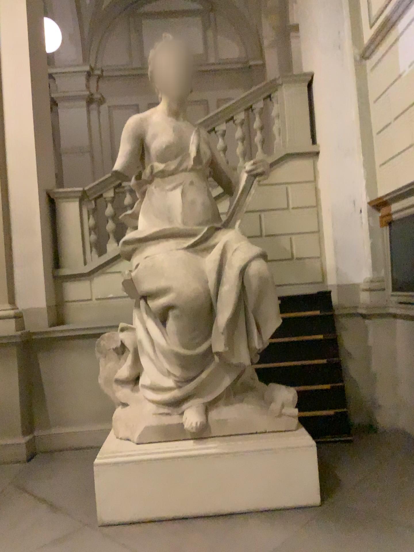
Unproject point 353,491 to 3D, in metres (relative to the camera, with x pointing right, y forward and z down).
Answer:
(1.11, 3.45, 1.66)

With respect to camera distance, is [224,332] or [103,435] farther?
[103,435]

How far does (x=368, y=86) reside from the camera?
15.4ft

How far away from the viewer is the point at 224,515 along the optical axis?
128 inches

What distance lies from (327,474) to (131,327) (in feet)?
6.59

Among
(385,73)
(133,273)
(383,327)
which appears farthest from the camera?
(383,327)

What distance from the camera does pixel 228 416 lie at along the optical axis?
3.44 m

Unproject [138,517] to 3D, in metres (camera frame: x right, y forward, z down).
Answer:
(-0.48, 3.24, 1.75)

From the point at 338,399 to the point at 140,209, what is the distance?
2835mm

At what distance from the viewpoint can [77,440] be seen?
15.8ft

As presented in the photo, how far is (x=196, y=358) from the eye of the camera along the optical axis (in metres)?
3.26

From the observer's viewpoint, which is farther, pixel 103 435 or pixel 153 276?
pixel 103 435

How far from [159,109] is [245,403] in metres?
2.47

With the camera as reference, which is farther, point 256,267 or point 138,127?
point 138,127

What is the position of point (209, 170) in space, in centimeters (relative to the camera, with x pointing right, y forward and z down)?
(3, 408, -88)

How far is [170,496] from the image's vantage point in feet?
10.7

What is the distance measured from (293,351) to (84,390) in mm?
2271

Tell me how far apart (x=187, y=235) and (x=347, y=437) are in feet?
8.77

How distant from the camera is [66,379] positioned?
4941 millimetres

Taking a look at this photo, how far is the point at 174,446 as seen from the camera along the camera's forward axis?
3.31 metres

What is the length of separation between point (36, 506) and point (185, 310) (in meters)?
2.01

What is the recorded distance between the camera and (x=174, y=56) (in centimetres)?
368

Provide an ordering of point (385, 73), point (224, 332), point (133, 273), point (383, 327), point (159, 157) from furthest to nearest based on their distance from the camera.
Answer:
1. point (383, 327)
2. point (385, 73)
3. point (159, 157)
4. point (133, 273)
5. point (224, 332)
